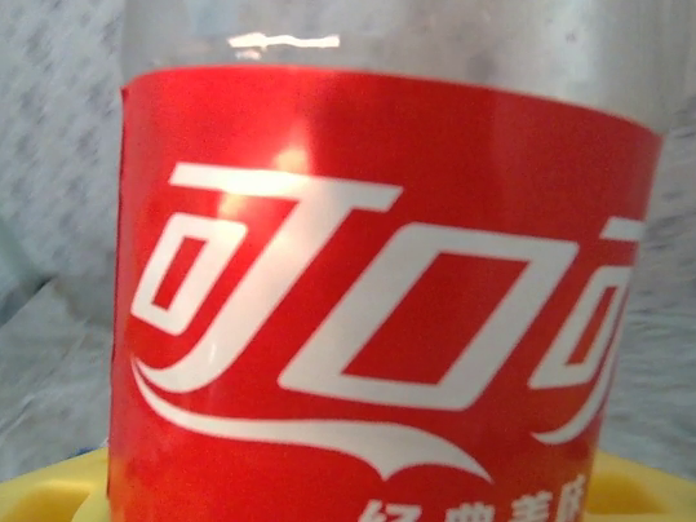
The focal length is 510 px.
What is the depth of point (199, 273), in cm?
5.1
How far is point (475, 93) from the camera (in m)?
0.047
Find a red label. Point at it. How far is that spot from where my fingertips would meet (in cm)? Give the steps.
Where the fingertips would meet: at (327, 452), depth ≈ 9.3 cm
Red label: at (376, 266), depth ≈ 4.8 cm
Ahead = object depth - fingertip depth = 4.8 - 9.3 = -4.5 cm
Right of the fingertips ≈ 0.4 cm
Down from the fingertips ≈ -3.5 cm
Distance = √(ahead² + right² + down²) = √((-4.5)² + 0.4² + (-3.5)²) = 5.7 cm
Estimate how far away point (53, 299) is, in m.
0.825
